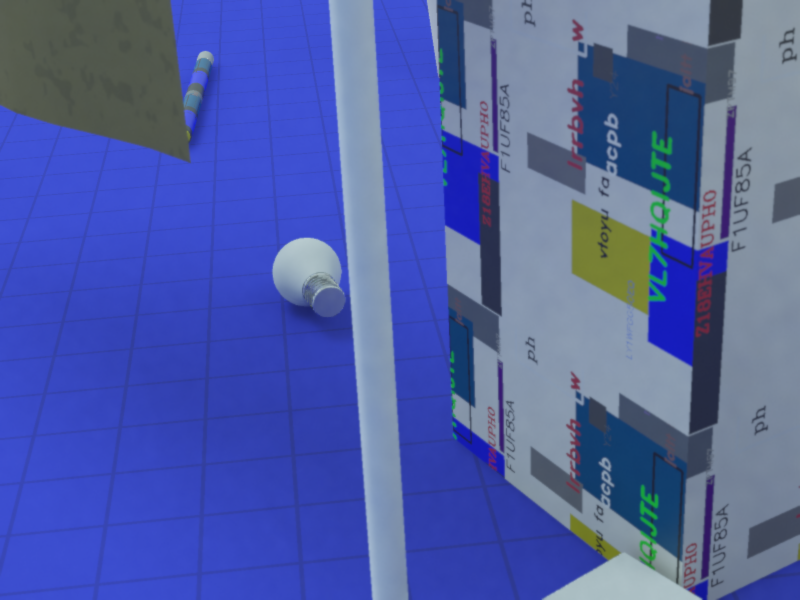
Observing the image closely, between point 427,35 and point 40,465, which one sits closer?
point 40,465

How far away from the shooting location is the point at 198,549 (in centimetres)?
35.4

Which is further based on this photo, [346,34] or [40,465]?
[40,465]

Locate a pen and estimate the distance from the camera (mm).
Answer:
(197, 90), 691 mm

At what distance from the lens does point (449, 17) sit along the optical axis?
33.7 centimetres

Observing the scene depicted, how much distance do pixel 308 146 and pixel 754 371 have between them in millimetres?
362

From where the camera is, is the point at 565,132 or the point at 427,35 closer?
the point at 565,132

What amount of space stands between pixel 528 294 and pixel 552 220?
25 mm

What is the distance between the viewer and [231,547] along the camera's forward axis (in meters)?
0.35

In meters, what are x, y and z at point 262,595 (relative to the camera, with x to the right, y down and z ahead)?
(-0.034, 0.072, 0.336)

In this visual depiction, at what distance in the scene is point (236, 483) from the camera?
381mm

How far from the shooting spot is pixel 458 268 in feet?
1.20

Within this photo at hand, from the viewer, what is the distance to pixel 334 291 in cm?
45.4

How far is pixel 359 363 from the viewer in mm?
233

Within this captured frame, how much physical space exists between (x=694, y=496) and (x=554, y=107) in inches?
3.65

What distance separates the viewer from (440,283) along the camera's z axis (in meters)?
0.49

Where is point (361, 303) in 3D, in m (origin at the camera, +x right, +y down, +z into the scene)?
(-0.006, 0.001, 0.227)

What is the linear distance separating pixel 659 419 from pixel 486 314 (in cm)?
6.9
